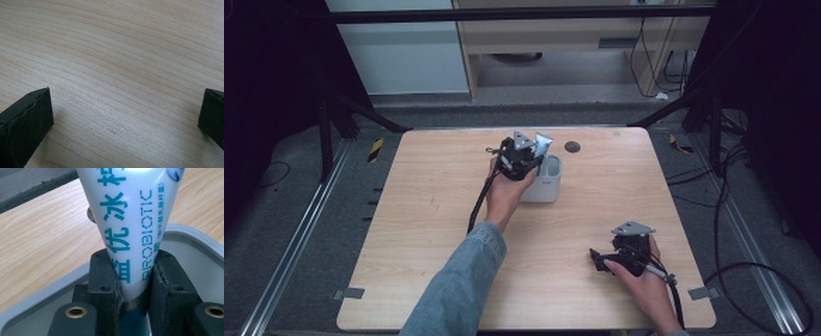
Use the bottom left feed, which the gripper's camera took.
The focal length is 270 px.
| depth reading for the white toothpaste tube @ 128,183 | 7.2 cm. |
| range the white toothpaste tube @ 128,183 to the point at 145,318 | 4.9 cm. |
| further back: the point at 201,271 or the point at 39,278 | The point at 39,278. |
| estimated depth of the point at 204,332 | 6.7 cm. |
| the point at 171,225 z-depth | 14.7 cm. |
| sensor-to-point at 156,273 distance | 8.8 cm. |
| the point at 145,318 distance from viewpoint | 9.5 cm. |
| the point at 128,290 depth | 9.1 cm. |
